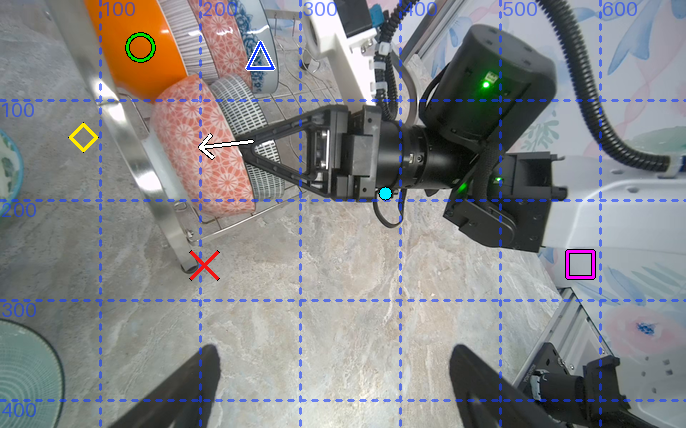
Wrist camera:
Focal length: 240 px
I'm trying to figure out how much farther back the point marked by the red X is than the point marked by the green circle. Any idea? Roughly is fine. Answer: 8 centimetres
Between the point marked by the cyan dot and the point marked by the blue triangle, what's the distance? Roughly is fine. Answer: 19 centimetres
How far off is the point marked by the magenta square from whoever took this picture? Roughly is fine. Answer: 57 centimetres
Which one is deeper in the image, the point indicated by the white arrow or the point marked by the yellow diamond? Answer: the point marked by the yellow diamond
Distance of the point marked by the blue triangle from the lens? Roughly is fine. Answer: 25 centimetres
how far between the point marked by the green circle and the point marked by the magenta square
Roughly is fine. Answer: 86 centimetres
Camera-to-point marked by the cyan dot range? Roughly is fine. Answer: 23 centimetres
